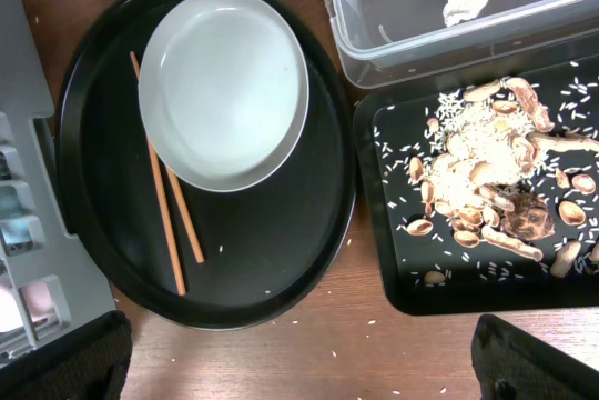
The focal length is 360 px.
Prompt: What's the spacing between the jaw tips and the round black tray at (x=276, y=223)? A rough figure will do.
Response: 27 cm

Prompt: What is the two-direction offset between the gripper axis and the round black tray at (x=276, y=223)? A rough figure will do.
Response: left: 3 cm, then down: 10 cm

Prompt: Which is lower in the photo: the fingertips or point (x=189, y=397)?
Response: point (x=189, y=397)

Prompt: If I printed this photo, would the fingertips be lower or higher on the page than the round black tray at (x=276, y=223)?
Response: lower

